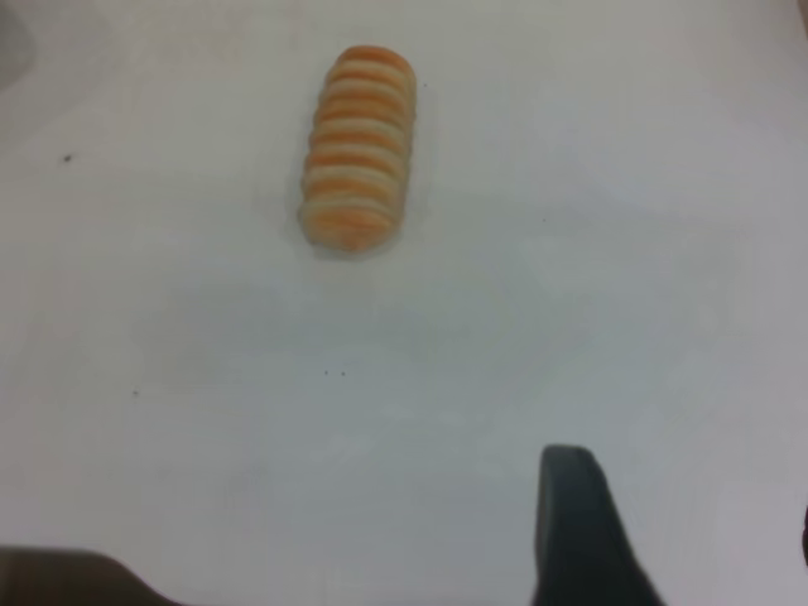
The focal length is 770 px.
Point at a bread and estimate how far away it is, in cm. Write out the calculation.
Location: (357, 163)
Edge pixels: (309, 141), (409, 156)
Apparent span = sqrt((409 - 309)^2 + (156 - 141)^2) = 101 px
Physical span: about 6.3 cm
Depth = focal length * physical span / apparent span = 770 * 6.3 / 101 = 48.0 cm
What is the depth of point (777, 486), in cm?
42.3
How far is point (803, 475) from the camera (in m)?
0.426
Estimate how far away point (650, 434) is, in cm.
43.4
